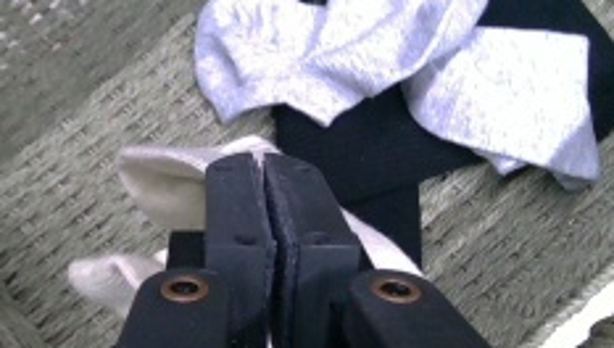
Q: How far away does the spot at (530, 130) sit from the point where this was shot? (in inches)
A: 11.1 in.
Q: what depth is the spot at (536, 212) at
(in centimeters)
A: 30.8 cm.
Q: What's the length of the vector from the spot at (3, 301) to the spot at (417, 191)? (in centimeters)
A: 20.6 cm.
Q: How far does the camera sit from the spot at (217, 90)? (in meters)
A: 0.289 m.
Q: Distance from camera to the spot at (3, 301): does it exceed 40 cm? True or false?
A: False.
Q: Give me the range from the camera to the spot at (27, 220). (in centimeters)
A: 27.6 cm.
